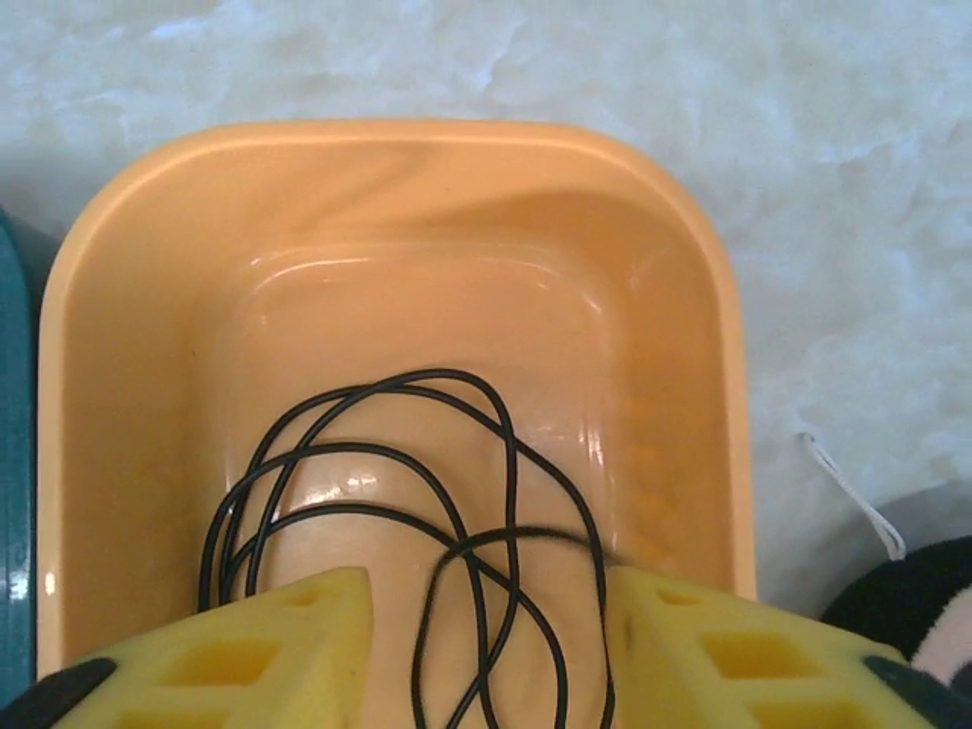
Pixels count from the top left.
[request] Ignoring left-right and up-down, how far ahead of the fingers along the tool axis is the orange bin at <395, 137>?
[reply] The orange bin at <395, 137>: 0.082 metres.
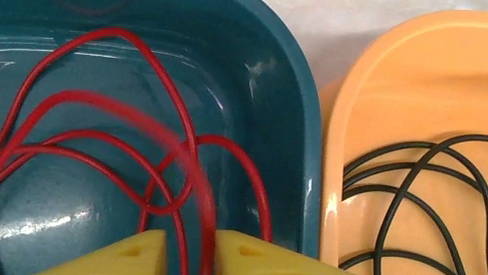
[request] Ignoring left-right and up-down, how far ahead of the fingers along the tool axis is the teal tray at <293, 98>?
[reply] The teal tray at <293, 98>: 0.043 metres.
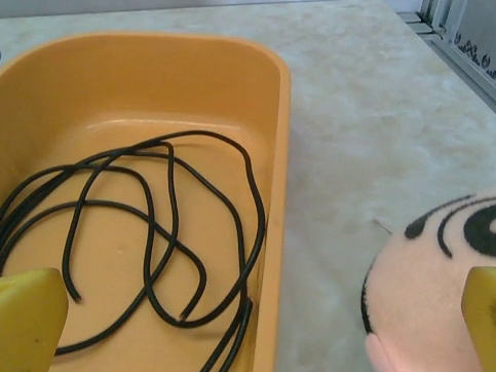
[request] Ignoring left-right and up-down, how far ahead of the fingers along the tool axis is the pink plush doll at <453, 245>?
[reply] The pink plush doll at <453, 245>: 0.024 metres.
